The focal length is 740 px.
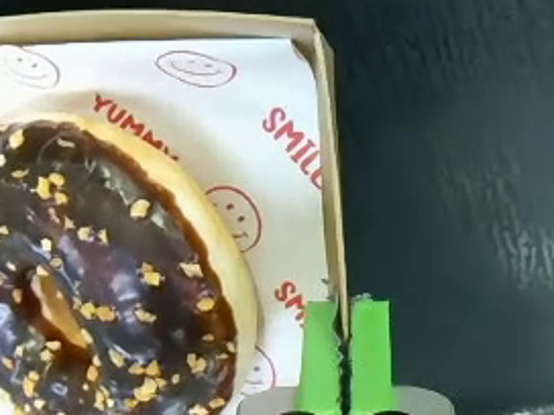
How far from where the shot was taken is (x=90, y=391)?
178 mm

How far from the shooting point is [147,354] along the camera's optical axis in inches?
6.48

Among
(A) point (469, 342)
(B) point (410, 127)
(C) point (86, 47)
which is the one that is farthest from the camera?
(A) point (469, 342)

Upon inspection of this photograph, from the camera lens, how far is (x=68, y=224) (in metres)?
0.156

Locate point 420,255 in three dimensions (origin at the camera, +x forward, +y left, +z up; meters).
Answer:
(0.216, -0.042, -0.014)

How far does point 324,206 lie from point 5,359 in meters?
0.095

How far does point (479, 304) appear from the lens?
223 millimetres

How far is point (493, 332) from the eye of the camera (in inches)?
9.01

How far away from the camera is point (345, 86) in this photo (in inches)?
7.53

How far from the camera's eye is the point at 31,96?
0.158 m

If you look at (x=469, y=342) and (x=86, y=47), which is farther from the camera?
(x=469, y=342)

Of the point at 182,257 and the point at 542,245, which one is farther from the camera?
the point at 542,245

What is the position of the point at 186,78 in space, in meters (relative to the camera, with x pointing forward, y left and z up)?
(0.147, 0.019, 0.026)

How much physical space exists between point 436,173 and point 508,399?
0.313 ft

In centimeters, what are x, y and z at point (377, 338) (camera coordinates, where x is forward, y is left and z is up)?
(12.9, -1.8, -2.4)

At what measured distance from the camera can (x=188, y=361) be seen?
163 mm

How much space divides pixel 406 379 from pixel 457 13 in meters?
0.125

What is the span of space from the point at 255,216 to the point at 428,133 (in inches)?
2.46

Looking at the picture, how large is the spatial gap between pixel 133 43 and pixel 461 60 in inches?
3.42

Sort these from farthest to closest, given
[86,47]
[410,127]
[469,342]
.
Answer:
[469,342] → [410,127] → [86,47]

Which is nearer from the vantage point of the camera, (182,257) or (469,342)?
(182,257)

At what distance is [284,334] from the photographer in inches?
6.83

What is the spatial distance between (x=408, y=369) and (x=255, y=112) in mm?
126
